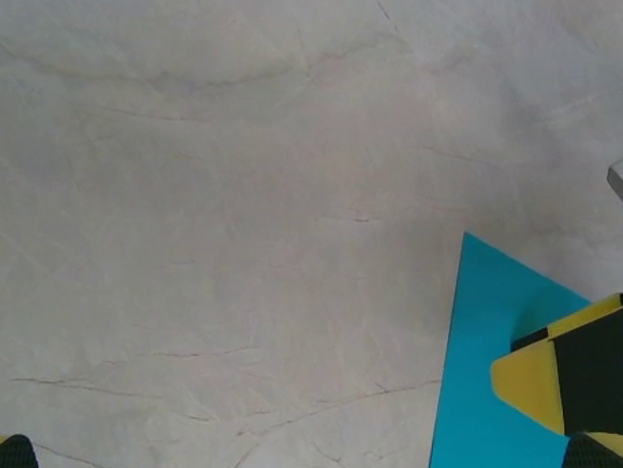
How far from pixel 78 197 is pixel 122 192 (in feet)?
0.051

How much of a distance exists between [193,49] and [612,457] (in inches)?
7.84

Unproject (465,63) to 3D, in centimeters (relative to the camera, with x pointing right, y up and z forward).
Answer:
(8.9, 9.9, 32.0)

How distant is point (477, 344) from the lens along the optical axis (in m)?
0.288

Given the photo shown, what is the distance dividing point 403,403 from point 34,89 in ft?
0.663

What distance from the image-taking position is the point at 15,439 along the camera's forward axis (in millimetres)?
84

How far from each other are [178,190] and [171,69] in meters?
0.049

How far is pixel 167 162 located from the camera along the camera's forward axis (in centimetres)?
20.4

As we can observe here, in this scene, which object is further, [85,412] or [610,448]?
[85,412]

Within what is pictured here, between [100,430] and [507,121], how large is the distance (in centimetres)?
28.4

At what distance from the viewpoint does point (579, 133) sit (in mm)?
384

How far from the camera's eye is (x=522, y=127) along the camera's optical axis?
344 millimetres

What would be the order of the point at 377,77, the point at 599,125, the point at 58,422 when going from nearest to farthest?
the point at 58,422
the point at 377,77
the point at 599,125

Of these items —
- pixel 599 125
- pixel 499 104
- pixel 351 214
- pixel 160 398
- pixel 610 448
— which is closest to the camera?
pixel 610 448

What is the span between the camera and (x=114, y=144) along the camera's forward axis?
194 millimetres

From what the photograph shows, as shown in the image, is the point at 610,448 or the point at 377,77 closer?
the point at 610,448

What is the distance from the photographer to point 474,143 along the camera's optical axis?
12.35 inches

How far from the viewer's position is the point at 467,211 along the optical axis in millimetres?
301

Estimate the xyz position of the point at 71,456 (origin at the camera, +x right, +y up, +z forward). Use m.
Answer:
(-0.078, -0.072, 0.168)

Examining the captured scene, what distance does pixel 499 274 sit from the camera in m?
0.308

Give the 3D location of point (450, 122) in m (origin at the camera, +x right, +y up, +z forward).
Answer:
(0.077, 0.062, 0.304)

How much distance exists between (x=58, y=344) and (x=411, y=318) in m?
0.162

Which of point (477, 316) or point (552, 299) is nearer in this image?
point (477, 316)
